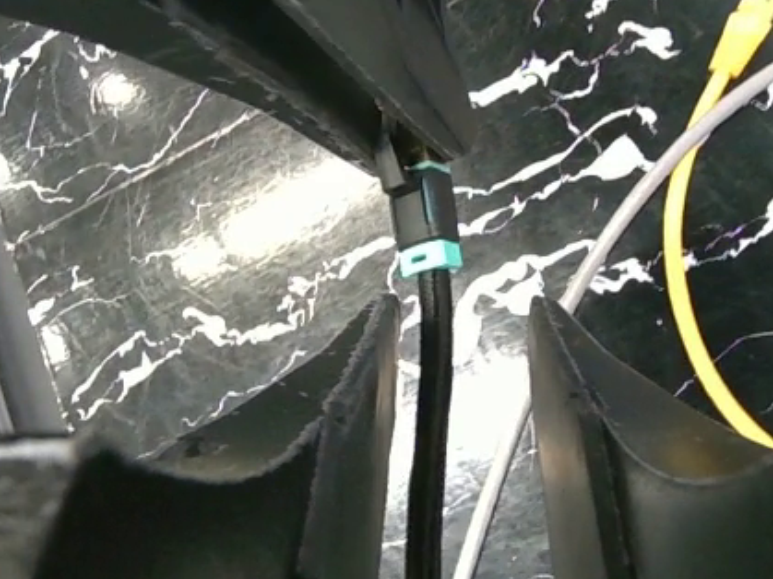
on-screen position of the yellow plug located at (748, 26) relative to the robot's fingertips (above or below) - Above.
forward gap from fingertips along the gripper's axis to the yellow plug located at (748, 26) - 136 millimetres.
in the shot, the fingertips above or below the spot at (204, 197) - Below.
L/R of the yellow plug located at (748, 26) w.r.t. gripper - Right.
